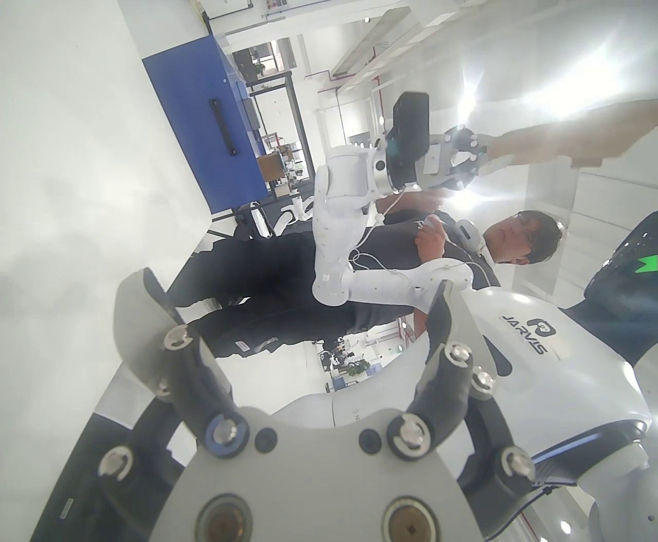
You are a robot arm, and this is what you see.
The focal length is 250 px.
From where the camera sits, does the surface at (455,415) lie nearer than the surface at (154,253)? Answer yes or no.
yes
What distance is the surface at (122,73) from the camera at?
~0.390 meters
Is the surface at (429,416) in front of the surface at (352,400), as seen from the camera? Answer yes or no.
yes
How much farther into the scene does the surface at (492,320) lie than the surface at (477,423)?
~0.291 meters
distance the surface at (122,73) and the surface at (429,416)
~0.623 meters
